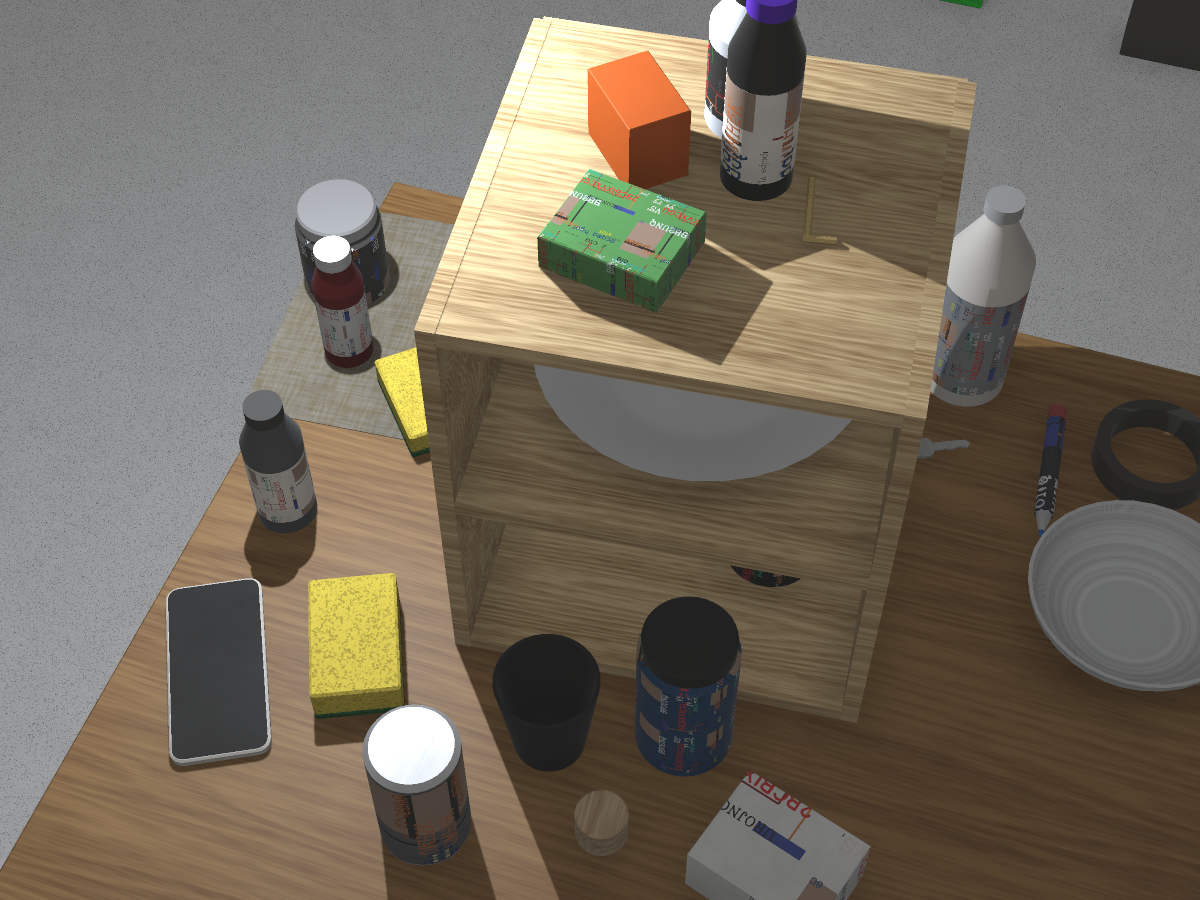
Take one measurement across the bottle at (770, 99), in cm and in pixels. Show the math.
Real size ≈ 4.6 cm
Edges: (725, 96), (800, 102)
Size in pixels = √((800 - 725)² + (102 - 96)²) = 75 px
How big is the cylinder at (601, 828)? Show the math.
Real size ≈ 4.5 cm
Edges: (601, 790), (601, 855)
Size in pixels = 855 - 790 = 65 px
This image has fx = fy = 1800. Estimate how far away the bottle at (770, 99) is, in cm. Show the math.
Distance = focal length · real size / size in pixels = 1800 · 4.6 / 75 = 110.4 cm
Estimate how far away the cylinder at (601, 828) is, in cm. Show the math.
Distance = focal length · real size / size in pixels = 1800 · 4.5 / 65 = 124.6 cm
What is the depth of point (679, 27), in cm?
281.2
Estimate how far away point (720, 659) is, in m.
1.22
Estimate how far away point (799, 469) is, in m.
1.25
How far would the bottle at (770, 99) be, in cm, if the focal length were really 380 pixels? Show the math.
Distance = focal length · real size / size in pixels = 380 · 4.6 / 75 = 23.3 cm
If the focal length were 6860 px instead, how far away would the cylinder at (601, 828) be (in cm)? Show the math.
Distance = focal length · real size / size in pixels = 6860 · 4.5 / 65 = 474.9 cm
